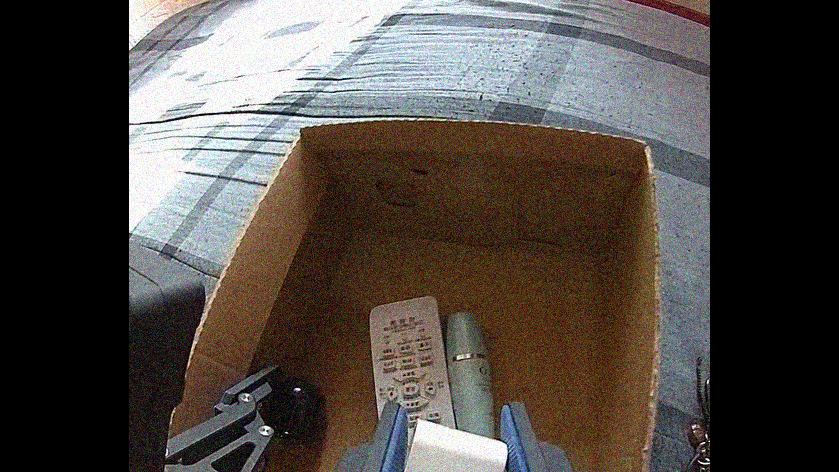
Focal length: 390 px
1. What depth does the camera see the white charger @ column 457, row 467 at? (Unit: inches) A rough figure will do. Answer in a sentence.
It's about 4 inches away.
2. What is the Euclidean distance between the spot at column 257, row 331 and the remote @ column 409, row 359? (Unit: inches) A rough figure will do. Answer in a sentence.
I get 4 inches.
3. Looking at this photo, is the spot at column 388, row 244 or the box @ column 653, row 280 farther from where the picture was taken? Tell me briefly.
The spot at column 388, row 244, I'd say.
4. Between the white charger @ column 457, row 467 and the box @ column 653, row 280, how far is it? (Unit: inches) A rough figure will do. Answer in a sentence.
It comes to 4 inches.
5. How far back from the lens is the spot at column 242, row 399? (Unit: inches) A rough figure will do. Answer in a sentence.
I'd say 7 inches.
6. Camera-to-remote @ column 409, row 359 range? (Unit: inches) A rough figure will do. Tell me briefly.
About 9 inches.
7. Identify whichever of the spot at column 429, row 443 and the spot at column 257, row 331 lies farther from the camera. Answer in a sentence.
The spot at column 257, row 331 is more distant.
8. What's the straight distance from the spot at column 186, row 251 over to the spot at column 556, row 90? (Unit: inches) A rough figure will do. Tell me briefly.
Approximately 18 inches.
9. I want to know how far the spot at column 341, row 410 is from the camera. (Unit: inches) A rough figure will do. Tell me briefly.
Looks like 9 inches.
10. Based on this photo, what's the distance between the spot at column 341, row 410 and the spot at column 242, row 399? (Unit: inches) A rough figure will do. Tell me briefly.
Straight line: 3 inches.
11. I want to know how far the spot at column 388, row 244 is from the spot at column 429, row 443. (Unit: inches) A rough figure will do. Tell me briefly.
~9 inches
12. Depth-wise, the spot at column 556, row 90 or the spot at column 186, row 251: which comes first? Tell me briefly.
The spot at column 186, row 251, it seems.
